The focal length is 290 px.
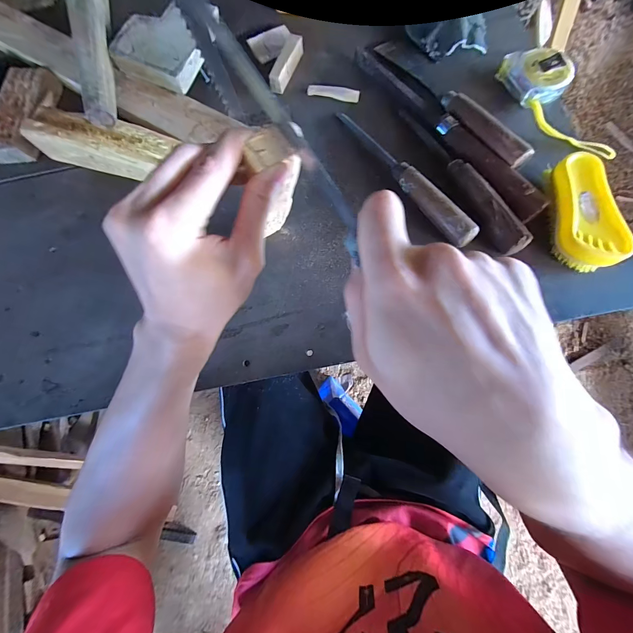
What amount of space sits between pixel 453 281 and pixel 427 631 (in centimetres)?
26.0

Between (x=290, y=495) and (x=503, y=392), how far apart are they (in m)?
0.382

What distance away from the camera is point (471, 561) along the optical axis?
323 mm

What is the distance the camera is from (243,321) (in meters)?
0.329

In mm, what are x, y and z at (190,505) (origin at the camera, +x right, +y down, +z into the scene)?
(-410, 619, 946)

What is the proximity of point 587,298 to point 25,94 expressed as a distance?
74.1 centimetres

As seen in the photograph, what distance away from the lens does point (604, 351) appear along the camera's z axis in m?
0.994

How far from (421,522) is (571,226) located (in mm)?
390

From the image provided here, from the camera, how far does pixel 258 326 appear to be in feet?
1.079

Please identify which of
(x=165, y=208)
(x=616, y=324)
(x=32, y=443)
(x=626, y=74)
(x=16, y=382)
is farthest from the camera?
(x=626, y=74)

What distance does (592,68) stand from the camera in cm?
122.6

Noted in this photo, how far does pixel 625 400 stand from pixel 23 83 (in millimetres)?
1655

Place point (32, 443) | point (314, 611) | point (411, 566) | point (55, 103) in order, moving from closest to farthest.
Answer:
point (314, 611), point (411, 566), point (55, 103), point (32, 443)

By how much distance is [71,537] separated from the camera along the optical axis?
0.781 feet

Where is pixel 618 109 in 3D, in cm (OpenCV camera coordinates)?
(128.1, -87.8, 123.0)

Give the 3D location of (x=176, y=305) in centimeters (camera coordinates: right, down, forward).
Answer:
(-8.4, -0.6, 17.4)

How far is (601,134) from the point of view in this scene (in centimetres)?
121.4

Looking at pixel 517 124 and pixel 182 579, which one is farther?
pixel 182 579

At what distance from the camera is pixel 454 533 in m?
0.373

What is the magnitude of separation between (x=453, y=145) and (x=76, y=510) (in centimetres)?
52.4

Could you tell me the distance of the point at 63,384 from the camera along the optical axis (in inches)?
12.80

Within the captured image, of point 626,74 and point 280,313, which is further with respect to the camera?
point 626,74

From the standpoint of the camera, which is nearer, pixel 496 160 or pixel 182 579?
pixel 496 160
